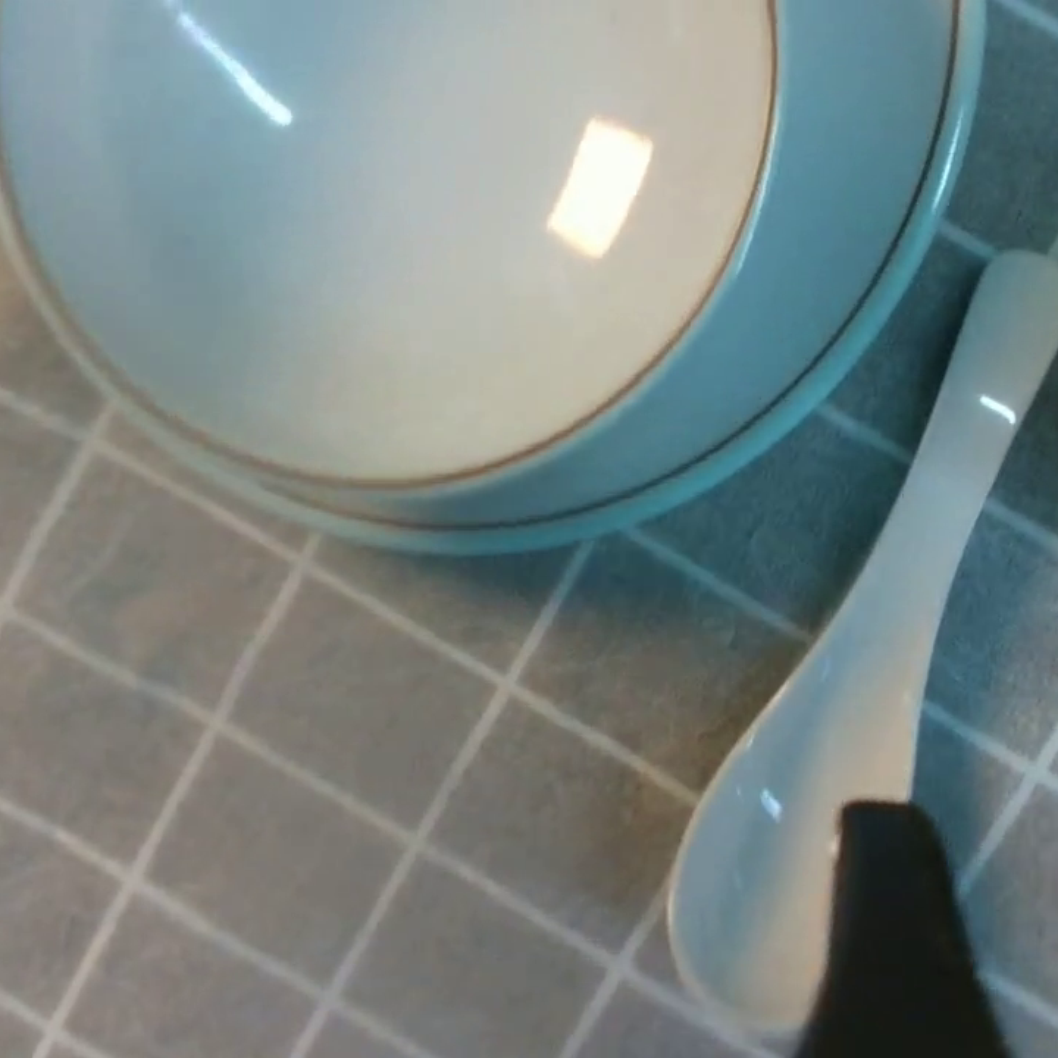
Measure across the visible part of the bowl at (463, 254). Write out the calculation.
Actual span ≈ 14.9 cm
Edges: (19, 276), (913, 276)
Span in pixels = 913 - 19 = 894 px
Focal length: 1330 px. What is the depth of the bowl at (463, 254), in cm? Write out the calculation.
Depth = focal length × actual span / span in pixels = 1330 × 14.9 / 894 = 22.2 cm
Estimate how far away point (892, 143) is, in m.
0.229
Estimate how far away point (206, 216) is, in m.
0.228
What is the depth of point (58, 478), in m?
0.272
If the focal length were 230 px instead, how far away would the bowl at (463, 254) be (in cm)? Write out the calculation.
Depth = focal length × actual span / span in pixels = 230 × 14.9 / 894 = 3.8 cm
